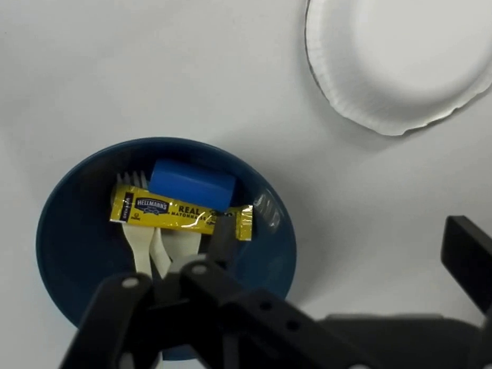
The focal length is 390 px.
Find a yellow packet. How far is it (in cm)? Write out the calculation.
Location: (142, 208)
Edge pixels: (113, 202), (251, 223)
Size in the image = √((251 − 113)² + (223 − 202)²) = 140 px
Actual size ≈ 10.8 cm
Distance = focal length × actual size / size in the image = 390 × 10.8 / 140 = 30.1 cm
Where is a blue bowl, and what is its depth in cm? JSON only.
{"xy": [84, 253], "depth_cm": 29.2}
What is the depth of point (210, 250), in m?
0.13
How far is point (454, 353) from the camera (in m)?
0.09
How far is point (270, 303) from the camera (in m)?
0.09
